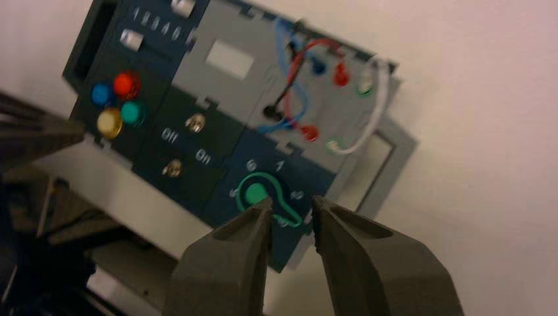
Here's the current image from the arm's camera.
* **range to point (152, 154):** 30.2 cm
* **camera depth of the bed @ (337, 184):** bed not visible
* **range point (442, 196) to point (520, 74):** 14.7 cm
* **the red plug @ (308, 133) depth (from camera):** 25.7 cm
